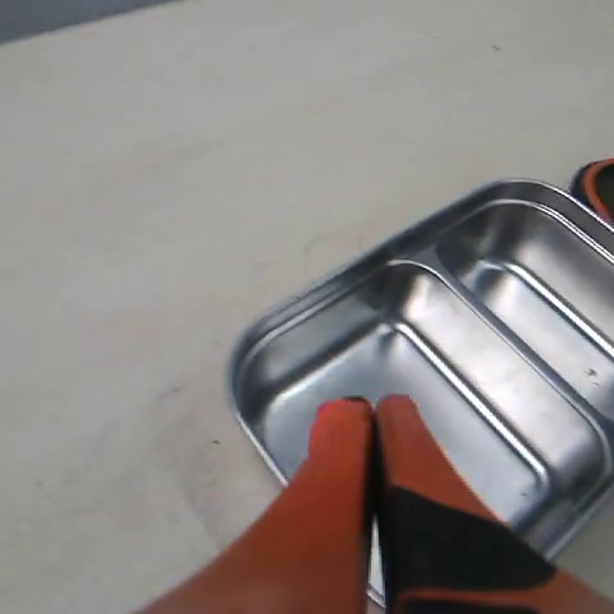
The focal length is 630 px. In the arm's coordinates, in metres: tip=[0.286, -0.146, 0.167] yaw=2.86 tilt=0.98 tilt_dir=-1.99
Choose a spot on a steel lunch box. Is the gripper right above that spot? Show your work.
Steel lunch box: at (495, 331)
Where the gripper would land: (283, 599)
Offset right in the picture: about 0.092 m
Offset up in the picture: about 0.114 m
Picture right, in the arm's axes = (cos(yaw), sin(yaw)) = (cos(2.86), sin(2.86)) = (-0.961, 0.278)
Picture up, in the arm's axes = (-sin(yaw), cos(yaw)) = (-0.278, -0.961)
Move = offset right * picture right + offset up * picture up = 0.092 * (-0.961, 0.278) + 0.114 * (-0.278, -0.961) = (-0.120, -0.084) m
Target = tip + move = (0.286, -0.146) + (-0.120, -0.084) = (0.166, -0.230) m
Distance to move = sqrt((-0.120)^2 + (-0.084)^2) = 0.146 m
Lined up (within 0.02 m)? 0.146 >= 0.02, so no
